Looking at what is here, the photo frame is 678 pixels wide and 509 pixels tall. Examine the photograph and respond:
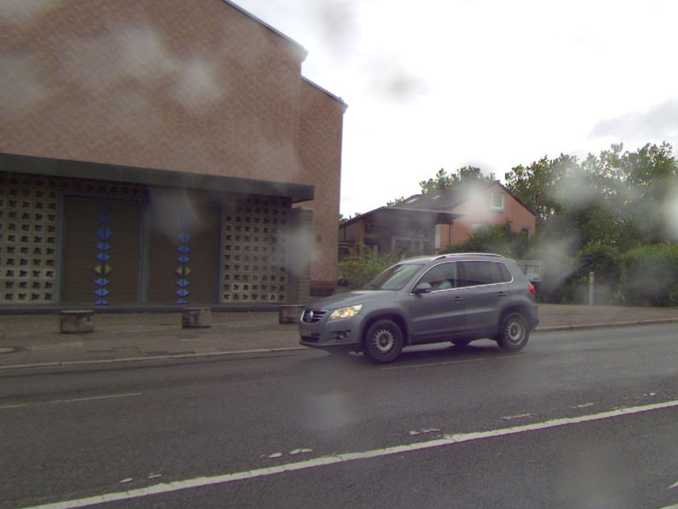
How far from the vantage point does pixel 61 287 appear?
62.0ft

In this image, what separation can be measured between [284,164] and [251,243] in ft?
17.5

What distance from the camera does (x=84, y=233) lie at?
19.1 meters

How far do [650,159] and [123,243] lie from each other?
58911mm

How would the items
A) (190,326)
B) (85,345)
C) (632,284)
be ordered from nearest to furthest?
(85,345), (190,326), (632,284)

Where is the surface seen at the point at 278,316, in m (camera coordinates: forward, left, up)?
(14.89, 1.37, -1.39)

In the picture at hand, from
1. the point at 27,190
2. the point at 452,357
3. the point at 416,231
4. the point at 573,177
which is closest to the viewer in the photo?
the point at 452,357

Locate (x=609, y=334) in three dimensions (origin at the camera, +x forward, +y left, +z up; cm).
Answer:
(1191, -549, -156)

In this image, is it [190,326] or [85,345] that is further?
[190,326]

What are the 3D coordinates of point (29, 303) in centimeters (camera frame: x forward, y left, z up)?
(1813, 819, -127)

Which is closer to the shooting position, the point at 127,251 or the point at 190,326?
the point at 190,326

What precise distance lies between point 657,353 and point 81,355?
353 inches

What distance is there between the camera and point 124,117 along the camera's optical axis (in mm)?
22849

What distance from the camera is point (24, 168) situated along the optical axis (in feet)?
57.1

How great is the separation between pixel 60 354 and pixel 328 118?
2015 centimetres

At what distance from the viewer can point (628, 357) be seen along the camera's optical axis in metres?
8.71

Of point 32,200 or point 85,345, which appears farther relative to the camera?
point 32,200

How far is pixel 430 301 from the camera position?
9772 mm

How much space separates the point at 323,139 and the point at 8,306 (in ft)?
49.7

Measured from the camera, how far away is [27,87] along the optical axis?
21694mm

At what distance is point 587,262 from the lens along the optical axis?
22.8 metres

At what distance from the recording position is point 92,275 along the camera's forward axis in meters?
19.1

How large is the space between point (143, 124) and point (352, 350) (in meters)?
15.8
